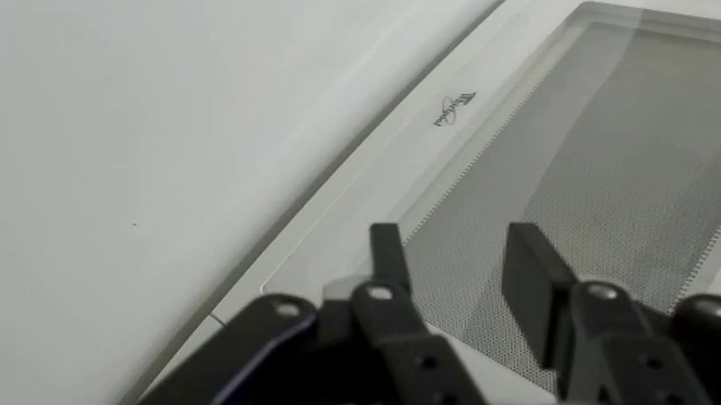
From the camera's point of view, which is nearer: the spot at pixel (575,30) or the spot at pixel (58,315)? spot at pixel (58,315)
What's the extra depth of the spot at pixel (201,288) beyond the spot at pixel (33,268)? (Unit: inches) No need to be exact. 4
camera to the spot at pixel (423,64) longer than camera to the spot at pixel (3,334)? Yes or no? Yes
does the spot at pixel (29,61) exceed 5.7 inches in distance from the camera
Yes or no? Yes
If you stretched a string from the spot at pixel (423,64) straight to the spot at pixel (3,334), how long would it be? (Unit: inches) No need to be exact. 13
